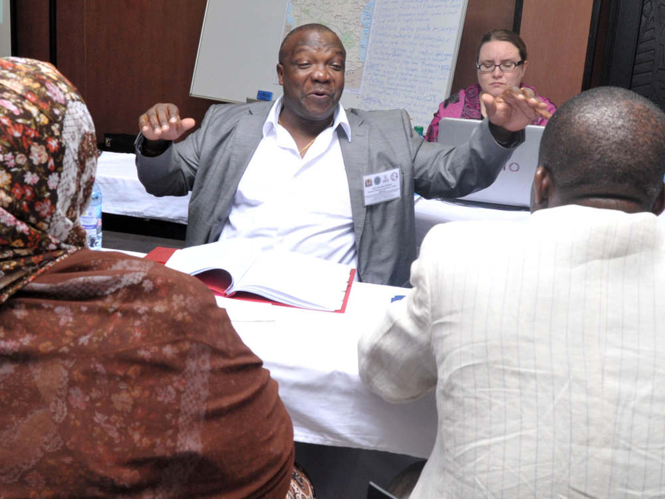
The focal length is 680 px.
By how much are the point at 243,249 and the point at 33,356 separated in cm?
85

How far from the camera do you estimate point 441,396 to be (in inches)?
37.3

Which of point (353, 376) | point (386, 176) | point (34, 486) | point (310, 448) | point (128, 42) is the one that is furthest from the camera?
point (128, 42)

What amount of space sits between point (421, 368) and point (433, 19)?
11.6ft

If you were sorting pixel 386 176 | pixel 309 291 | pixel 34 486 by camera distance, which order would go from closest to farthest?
pixel 34 486
pixel 309 291
pixel 386 176

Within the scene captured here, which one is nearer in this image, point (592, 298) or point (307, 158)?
point (592, 298)

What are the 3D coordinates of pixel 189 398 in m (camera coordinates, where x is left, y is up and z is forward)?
(0.18, -0.19, 0.85)

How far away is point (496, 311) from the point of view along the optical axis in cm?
88

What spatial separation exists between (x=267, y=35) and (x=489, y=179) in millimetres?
2963

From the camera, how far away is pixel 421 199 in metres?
2.71

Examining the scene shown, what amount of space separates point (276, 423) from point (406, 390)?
0.25 meters

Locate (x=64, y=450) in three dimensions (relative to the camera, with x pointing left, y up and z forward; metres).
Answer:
(0.32, -0.24, 0.80)

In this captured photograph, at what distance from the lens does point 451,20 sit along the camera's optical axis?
4.10 m

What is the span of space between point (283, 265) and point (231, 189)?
63 centimetres

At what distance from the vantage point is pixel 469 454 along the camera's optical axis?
894 millimetres

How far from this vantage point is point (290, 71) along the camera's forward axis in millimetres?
2230

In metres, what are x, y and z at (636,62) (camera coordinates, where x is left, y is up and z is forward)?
(-1.90, 1.18, 4.39)

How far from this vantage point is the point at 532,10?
4451mm

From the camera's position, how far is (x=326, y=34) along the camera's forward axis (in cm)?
224

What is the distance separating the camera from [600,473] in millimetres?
854

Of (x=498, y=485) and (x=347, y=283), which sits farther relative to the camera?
(x=347, y=283)

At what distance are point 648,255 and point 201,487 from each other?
645 millimetres

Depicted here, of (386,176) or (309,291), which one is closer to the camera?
(309,291)
